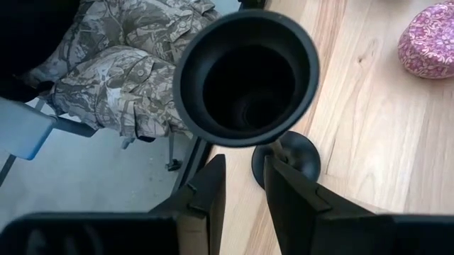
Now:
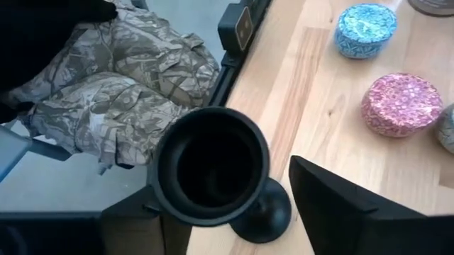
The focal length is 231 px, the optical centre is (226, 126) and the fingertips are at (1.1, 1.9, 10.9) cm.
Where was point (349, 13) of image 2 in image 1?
out of view
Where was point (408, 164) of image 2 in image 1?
[453, 108]
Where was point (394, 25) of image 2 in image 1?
out of view
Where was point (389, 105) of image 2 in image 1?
[434, 41]
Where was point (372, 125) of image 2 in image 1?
[412, 67]
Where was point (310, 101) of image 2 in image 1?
[337, 48]
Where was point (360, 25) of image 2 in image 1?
out of view
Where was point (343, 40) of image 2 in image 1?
out of view
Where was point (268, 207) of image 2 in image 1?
[296, 161]
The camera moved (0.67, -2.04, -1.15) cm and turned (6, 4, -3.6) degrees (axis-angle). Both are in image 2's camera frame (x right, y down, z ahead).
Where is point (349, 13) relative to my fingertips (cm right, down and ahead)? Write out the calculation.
Match in image 1: out of view, so can't triangulate
Depth ≈ 27.4 cm
Right of the camera ≈ 14.8 cm
Down from the camera ≈ -13.5 cm
From the fingertips = (right, down, depth) − fingertips = (14.8, -13.5, 27.4) − (1.1, 1.9, 10.9) = (13.7, -15.4, 16.5) cm
Is that point where the fingertips would close? no
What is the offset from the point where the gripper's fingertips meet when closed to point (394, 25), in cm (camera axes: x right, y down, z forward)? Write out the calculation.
Match in image 1: out of view, so can't triangulate
Depth ≈ 25.5 cm
Right of the camera ≈ 18.8 cm
Down from the camera ≈ -11.2 cm
From the fingertips = (right, down, depth) − fingertips = (18.8, -11.2, 25.5) − (1.1, 1.9, 10.9) = (17.7, -13.1, 14.6) cm
Is that point where the fingertips would close? no
